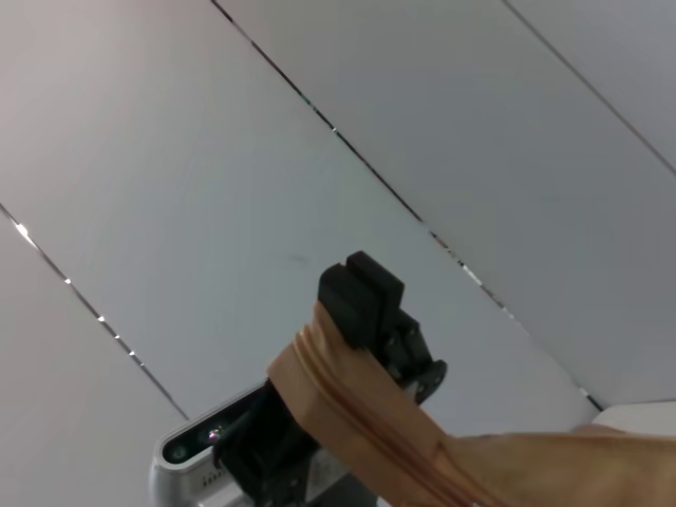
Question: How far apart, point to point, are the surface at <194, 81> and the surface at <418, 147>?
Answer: approx. 33.0 centimeters

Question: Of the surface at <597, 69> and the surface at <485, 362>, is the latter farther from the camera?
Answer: yes

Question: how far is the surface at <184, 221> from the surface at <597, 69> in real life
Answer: approx. 52.7 centimeters

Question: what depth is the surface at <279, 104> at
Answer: approx. 89.0 centimeters

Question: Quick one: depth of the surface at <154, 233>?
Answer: approx. 82.2 centimeters

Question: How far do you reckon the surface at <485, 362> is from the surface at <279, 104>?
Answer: approx. 45.1 centimeters

